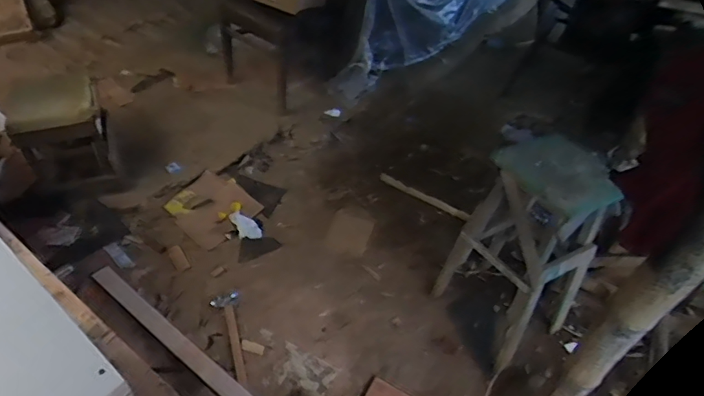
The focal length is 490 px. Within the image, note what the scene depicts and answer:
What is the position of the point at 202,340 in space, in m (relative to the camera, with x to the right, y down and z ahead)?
(-0.514, 0.488, 1.669)

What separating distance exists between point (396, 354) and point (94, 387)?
4.532 ft

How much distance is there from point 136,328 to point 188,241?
42.2cm

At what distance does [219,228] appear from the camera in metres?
2.021

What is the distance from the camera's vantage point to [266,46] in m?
2.425

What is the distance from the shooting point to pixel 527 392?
1506 millimetres

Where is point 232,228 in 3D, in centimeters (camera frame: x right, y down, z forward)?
(-49.5, 12.5, 201.6)

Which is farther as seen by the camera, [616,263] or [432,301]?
[432,301]

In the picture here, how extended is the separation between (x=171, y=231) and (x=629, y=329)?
1.653 meters

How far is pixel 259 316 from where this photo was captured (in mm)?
1750

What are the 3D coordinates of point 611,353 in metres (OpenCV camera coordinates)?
(0.601, 0.361, 1.127)

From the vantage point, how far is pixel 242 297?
1.798 meters

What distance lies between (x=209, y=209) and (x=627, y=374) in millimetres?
1707

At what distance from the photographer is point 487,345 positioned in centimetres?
169.9

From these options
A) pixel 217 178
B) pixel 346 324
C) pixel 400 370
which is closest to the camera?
pixel 400 370

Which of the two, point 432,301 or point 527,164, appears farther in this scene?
point 432,301

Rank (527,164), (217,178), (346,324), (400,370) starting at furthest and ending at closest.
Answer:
(217,178)
(346,324)
(400,370)
(527,164)

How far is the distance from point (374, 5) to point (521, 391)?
5.973 feet

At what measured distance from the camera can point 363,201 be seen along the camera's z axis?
2196mm

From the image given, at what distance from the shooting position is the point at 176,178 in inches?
82.22

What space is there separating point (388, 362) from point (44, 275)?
1063 mm

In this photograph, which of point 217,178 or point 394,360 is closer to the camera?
point 394,360

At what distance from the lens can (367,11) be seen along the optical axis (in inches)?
94.00
